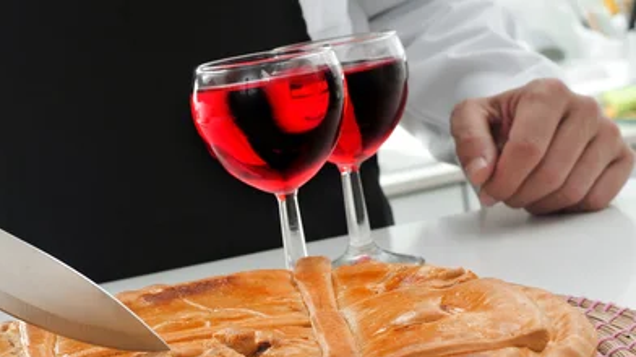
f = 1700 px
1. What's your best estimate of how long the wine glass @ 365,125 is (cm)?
12.9
